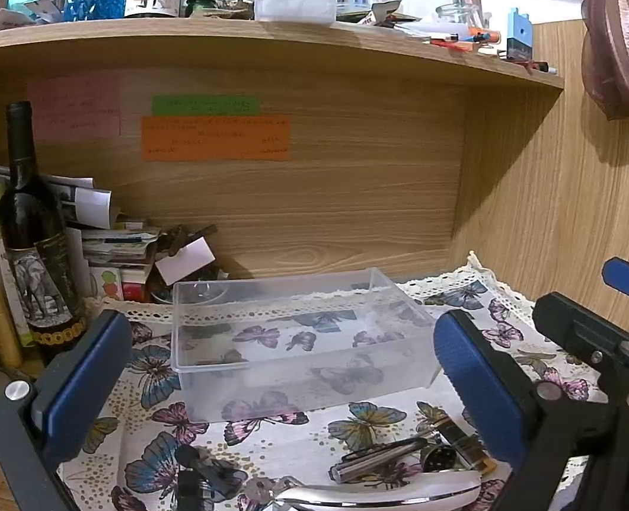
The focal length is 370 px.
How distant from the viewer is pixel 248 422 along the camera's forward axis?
1.021 ft

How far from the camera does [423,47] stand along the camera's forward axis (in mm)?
286

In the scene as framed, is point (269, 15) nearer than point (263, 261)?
Yes

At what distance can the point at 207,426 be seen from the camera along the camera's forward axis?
298 millimetres

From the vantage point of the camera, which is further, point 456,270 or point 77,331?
point 456,270

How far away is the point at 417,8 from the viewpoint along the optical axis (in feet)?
1.610

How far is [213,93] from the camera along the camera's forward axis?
435mm

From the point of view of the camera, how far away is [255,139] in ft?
1.572

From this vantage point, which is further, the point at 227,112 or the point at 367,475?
the point at 227,112

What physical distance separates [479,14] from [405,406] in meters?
0.508

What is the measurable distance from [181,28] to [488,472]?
44.4cm

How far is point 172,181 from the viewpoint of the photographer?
0.464m

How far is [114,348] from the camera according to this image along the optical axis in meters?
0.091

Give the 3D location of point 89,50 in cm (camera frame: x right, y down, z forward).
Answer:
(-20.4, -18.2, 24.6)

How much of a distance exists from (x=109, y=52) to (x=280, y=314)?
0.382m

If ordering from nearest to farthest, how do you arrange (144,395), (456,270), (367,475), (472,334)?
(472,334) < (367,475) < (144,395) < (456,270)

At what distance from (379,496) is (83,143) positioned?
0.513 meters

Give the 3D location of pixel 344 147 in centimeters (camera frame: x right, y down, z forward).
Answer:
(4.6, -15.9, 52.6)

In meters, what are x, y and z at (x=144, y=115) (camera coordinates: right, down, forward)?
(-0.224, -0.180, 0.416)

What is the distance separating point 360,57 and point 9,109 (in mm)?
350

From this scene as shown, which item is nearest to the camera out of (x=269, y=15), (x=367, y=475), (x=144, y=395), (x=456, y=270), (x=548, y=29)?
(x=269, y=15)

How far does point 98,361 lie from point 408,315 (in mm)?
363

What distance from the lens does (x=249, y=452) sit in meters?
0.277
